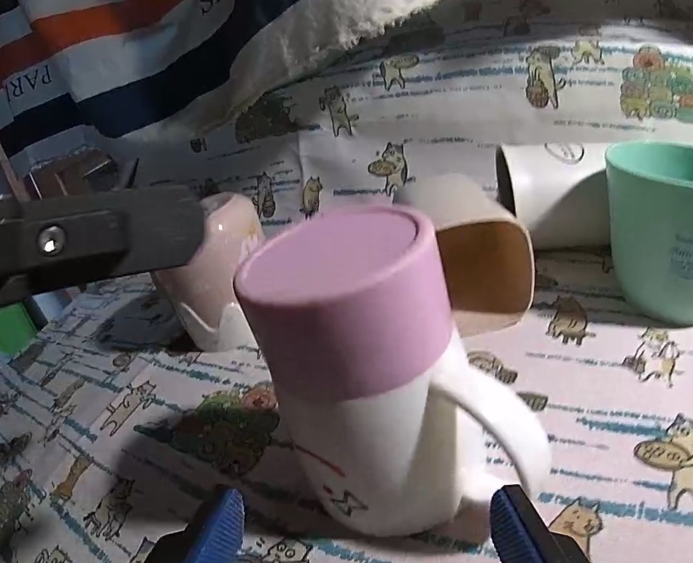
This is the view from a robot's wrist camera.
Where along the depth axis is pixel 465,403, counting from the camera? Measure in millimeters. 123
Could you estimate how far pixel 133,540 is from the camera? Measure in millimeters. 181
For this image, determine the depth of pixel 459,143. Measure in millimeters. 378
Need depth of pixel 601,354 from the camera. Measure in millimeters. 205
